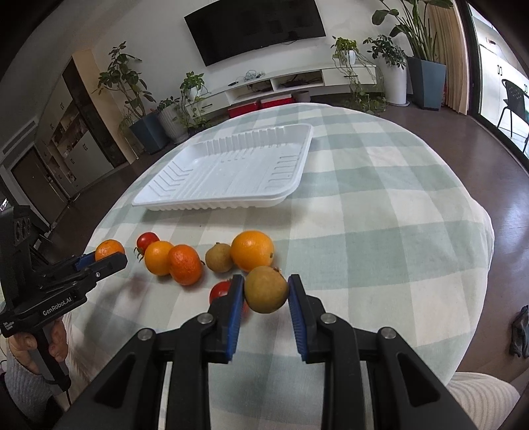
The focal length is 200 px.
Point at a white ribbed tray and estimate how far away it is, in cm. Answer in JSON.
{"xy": [254, 167], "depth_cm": 29.4}
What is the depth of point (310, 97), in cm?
181.5
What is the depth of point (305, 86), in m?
1.623
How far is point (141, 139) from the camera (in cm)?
209.0
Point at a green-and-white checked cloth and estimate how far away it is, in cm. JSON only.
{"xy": [383, 235], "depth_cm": 15.6}
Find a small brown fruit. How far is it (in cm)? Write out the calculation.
Pixel: (219, 262)
Opposite edges: (216, 243), (221, 272)
Size in pixels = sqrt((221 - 216)**2 + (272 - 243)**2) = 29 px
Physical size ~ 2.6 cm
Depth = focal length * physical size / size in pixels = 200 * 2.6 / 29 = 17.9 cm
